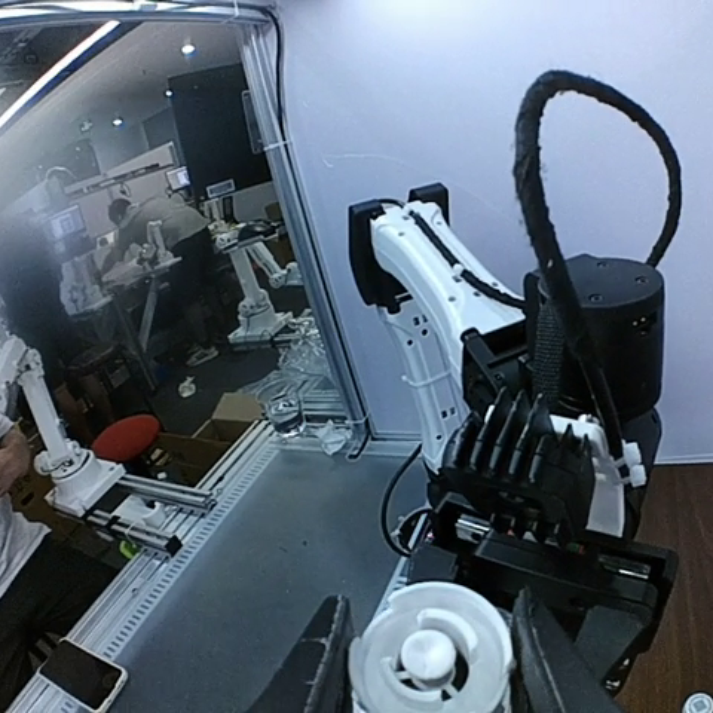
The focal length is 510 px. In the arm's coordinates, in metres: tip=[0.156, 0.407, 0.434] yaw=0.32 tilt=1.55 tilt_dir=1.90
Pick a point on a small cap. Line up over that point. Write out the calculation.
Small cap: at (427, 654)
Going straight down, the gripper lands at: (431, 623)
Error right in the image ≈ 0.000 m
Error up in the image ≈ -0.012 m
Image right, in the arm's axes = (cos(yaw), sin(yaw)) = (cos(0.32), sin(0.32)) = (0.949, 0.315)
Image up, in the arm's axes = (-sin(yaw), cos(yaw)) = (-0.315, 0.949)
Move = error right · image right + error up · image up = 0.000 · (0.949, 0.315) + (-0.012) · (-0.315, 0.949) = (0.004, -0.011) m
Target = tip + move = (0.156, 0.407) + (0.004, -0.011) = (0.160, 0.396) m
Distance to move = √(0.004² + (-0.011)²) = 0.012 m
Lined up before moving (within 0.02 m)? 0.012 < 0.02, so yes
